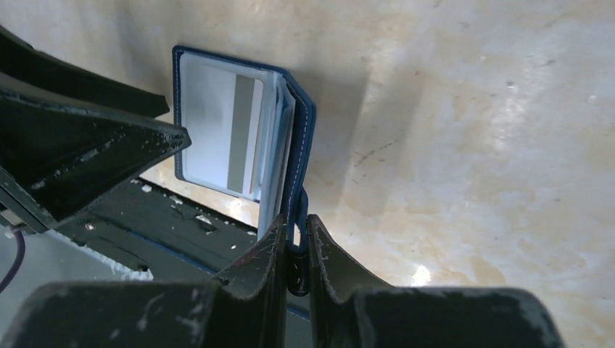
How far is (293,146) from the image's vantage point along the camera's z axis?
14.9 centimetres

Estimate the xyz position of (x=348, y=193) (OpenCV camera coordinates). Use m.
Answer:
(0.028, 0.012, 0.216)

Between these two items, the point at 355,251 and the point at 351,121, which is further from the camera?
the point at 355,251

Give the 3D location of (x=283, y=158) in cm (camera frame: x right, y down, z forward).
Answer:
(-1.1, -0.8, 14.3)

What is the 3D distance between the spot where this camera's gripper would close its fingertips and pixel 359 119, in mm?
79

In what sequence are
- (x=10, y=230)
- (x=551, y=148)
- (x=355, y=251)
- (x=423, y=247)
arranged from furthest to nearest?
(x=10, y=230) → (x=355, y=251) → (x=423, y=247) → (x=551, y=148)

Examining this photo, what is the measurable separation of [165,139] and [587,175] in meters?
0.230

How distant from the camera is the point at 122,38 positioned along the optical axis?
0.227m

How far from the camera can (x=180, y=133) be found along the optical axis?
0.183 meters

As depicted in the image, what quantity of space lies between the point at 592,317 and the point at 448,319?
241 millimetres

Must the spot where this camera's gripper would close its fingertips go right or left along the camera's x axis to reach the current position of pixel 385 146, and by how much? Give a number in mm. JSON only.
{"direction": "right", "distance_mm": 52}

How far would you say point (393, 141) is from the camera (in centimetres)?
19.1

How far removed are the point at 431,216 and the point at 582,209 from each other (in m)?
0.079

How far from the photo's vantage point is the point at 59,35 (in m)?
0.247

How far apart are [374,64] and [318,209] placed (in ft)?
0.350

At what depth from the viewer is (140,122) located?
0.547 feet

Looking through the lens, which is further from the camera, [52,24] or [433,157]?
[52,24]

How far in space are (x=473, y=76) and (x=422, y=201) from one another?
79 mm

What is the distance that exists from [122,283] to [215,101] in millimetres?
204

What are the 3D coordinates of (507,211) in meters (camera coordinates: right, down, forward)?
(0.119, 0.021, 0.185)

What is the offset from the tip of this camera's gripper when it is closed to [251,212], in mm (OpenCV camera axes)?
(-42, 9, 104)

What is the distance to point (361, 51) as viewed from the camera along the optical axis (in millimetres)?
177

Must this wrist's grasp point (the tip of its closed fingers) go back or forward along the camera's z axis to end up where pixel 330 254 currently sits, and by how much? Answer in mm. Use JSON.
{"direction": "back", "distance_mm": 55}

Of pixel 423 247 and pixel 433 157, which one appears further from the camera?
pixel 423 247

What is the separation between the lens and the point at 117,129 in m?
0.161

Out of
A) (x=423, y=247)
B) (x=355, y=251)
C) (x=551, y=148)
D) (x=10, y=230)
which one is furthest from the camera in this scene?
(x=10, y=230)

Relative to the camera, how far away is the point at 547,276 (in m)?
0.192
